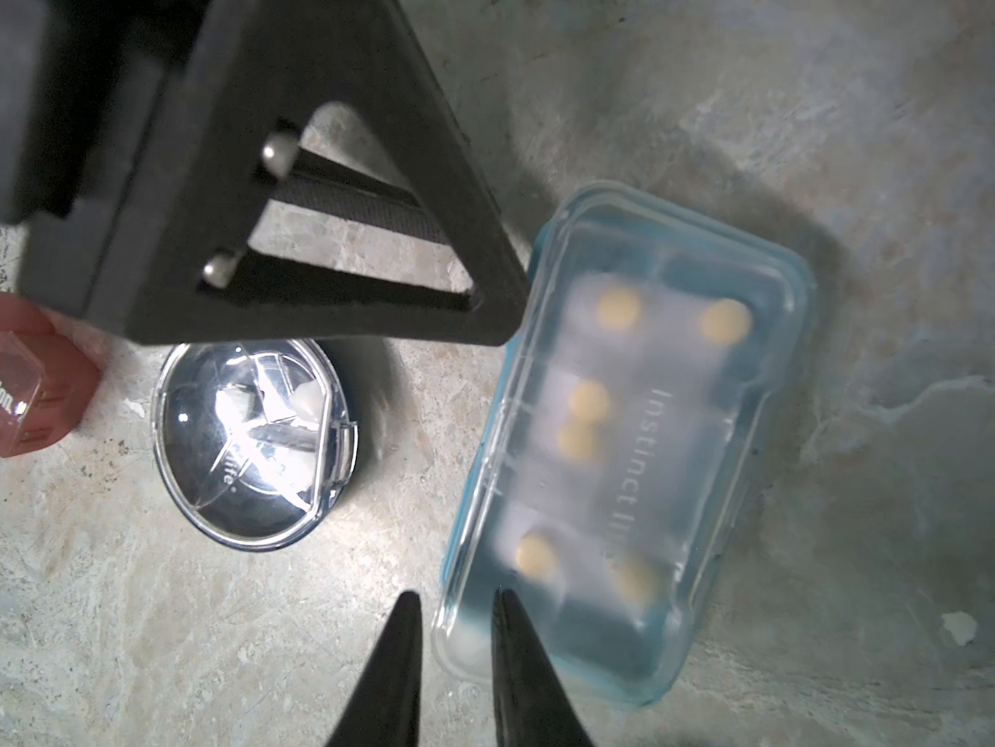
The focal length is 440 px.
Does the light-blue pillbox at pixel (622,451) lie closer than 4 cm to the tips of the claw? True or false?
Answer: False.
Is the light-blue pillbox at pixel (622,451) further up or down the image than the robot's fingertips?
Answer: Up.
